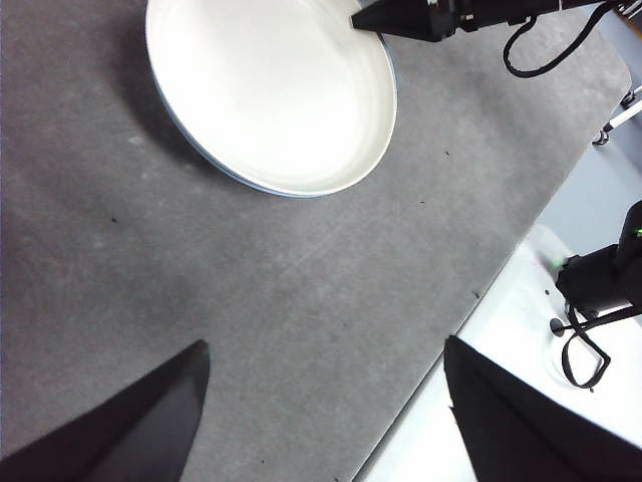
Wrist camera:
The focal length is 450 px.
the white plate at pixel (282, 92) sideways correction: 42 millimeters to the left.
the white plate distance to camera: 406 millimeters.
